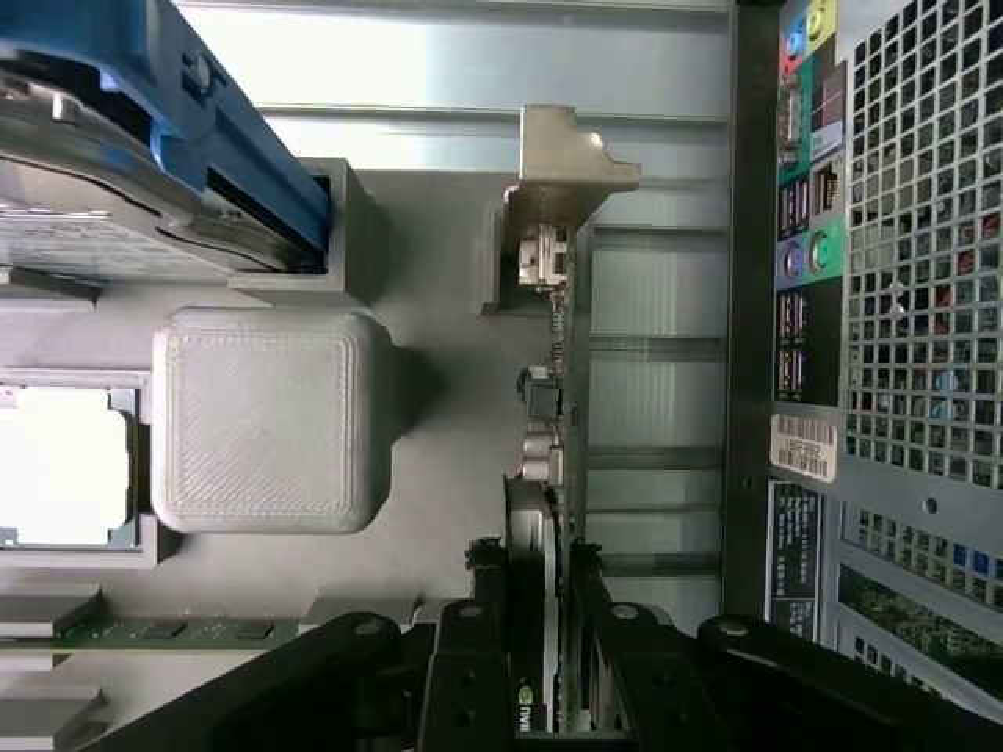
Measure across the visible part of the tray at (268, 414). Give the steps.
Actual span ≈ 2.8 cm
Edge pixels: (275, 307), (275, 533)
Apparent span = 533 − 307 = 226 px
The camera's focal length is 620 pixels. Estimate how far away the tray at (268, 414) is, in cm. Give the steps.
Distance = focal length × actual span ÷ apparent span = 620 × 2.8 ÷ 226 = 7.7 cm
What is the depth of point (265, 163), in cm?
12.4
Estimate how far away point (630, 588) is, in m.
0.223
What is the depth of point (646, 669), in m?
0.086
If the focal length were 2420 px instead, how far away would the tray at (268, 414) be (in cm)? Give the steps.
Distance = focal length × actual span ÷ apparent span = 2420 × 2.8 ÷ 226 = 30.0 cm
